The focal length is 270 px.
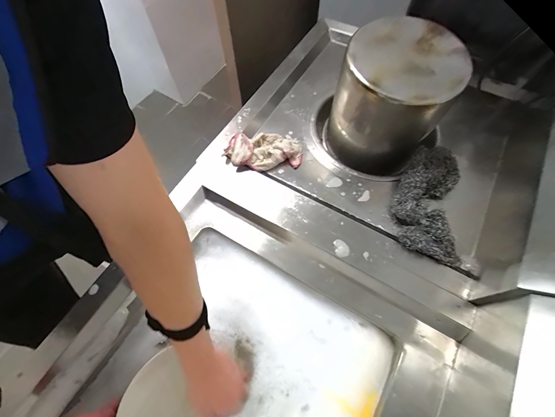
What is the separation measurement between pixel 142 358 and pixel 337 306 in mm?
338

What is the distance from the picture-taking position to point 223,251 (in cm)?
53.0

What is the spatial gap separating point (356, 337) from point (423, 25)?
1.726 ft

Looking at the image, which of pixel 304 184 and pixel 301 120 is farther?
pixel 301 120

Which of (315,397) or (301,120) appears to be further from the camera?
(301,120)

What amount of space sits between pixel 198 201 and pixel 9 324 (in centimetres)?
44.6

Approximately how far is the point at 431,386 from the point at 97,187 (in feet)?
1.652

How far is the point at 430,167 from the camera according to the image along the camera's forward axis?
53.6 centimetres

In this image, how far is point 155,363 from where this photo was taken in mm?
460

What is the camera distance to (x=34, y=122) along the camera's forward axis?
7.20 inches

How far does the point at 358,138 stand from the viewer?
0.590m

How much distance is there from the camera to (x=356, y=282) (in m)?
0.465

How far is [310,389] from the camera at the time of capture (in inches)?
17.03

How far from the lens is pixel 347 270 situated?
1.532ft

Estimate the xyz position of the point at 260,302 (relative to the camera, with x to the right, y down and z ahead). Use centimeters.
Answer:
(-3.1, 16.9, 49.5)

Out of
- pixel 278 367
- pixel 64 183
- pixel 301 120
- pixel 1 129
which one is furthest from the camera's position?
pixel 301 120

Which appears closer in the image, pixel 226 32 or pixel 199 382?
pixel 199 382

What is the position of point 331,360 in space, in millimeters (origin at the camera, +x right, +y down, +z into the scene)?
(88, 248, 450)

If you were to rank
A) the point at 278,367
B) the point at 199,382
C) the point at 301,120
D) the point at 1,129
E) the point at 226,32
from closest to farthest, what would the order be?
the point at 1,129 < the point at 199,382 < the point at 278,367 < the point at 301,120 < the point at 226,32

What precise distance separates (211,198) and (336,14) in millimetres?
676

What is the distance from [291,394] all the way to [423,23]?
64.4 centimetres

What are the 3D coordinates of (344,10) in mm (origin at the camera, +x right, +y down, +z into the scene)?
(186, -549, 765)

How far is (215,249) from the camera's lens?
533mm
